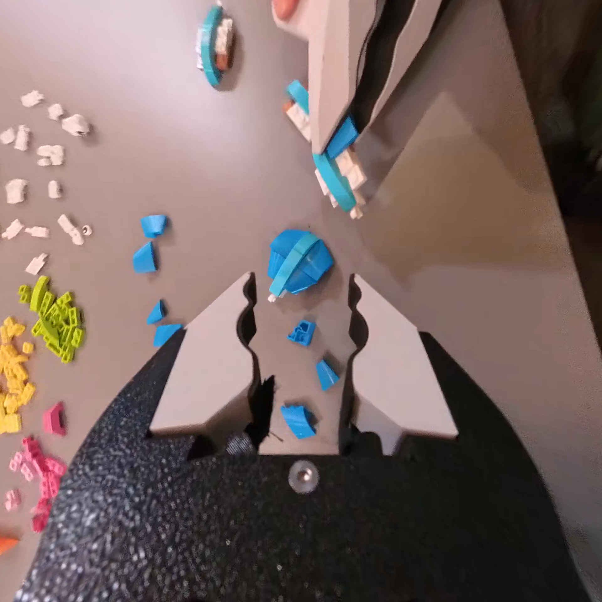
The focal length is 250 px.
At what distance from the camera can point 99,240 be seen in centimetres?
22.4

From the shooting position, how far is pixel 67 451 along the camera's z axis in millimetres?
232

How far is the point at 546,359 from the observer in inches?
5.41

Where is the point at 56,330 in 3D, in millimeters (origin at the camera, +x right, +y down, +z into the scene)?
(-220, 26, 228)

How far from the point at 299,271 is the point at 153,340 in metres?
0.14

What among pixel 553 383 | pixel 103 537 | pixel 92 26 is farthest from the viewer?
pixel 92 26

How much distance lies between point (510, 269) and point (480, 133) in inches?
3.17

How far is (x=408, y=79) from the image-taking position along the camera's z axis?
15.7 centimetres

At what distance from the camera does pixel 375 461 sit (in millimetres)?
52

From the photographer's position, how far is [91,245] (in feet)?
0.74

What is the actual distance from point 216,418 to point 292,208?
14.8cm

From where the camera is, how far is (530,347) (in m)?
0.14

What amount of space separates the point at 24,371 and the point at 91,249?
0.14 meters

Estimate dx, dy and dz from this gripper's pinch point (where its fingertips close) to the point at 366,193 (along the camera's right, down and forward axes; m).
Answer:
(0.042, -0.054, 0.011)

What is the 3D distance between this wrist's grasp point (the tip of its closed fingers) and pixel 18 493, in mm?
359

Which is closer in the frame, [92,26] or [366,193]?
[366,193]

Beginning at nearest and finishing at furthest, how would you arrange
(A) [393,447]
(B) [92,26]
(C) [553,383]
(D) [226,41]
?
(A) [393,447]
(C) [553,383]
(D) [226,41]
(B) [92,26]

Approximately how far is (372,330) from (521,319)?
107mm

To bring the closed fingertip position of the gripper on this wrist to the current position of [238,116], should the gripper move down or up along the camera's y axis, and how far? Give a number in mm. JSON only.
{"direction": "up", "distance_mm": 123}

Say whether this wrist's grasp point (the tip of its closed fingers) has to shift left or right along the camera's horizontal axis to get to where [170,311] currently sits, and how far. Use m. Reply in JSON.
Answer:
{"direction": "left", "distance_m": 0.105}

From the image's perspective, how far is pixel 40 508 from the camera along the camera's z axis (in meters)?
0.23

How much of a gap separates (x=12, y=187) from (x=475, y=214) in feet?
1.32

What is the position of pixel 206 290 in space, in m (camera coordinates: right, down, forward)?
(-0.073, -0.008, 0.195)

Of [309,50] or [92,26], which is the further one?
[92,26]

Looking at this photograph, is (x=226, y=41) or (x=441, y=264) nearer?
(x=441, y=264)

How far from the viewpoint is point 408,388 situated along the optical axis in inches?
2.82

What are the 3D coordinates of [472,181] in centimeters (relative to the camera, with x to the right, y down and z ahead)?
(10.0, -7.0, 14.7)
